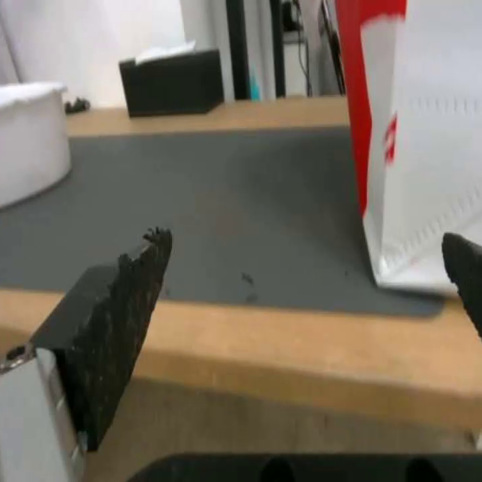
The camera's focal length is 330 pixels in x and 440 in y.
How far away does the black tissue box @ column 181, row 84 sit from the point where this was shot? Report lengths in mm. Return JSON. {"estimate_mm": 722}
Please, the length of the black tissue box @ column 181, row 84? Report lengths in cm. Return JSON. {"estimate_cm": 22.8}
